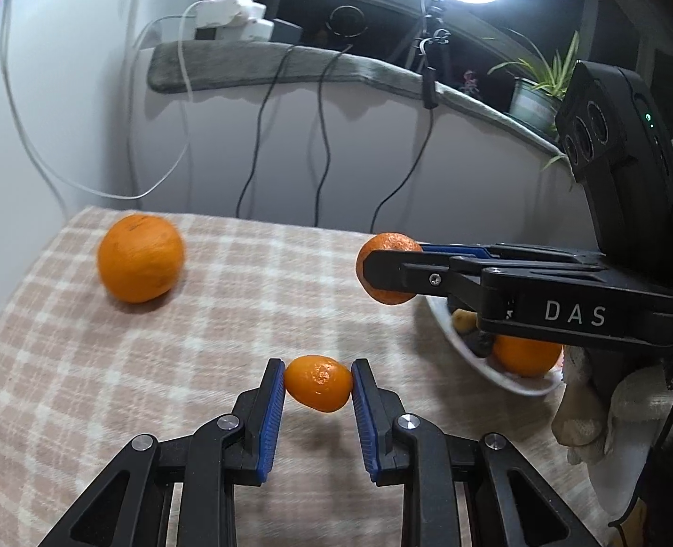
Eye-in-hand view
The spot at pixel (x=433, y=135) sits 424 mm from the camera.
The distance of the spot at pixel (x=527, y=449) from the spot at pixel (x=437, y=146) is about 448 mm.
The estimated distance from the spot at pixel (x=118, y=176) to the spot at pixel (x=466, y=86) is 1220 mm.
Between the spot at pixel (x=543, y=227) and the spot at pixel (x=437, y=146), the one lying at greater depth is the spot at pixel (x=543, y=227).
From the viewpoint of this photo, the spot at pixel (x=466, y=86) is 921 mm away.
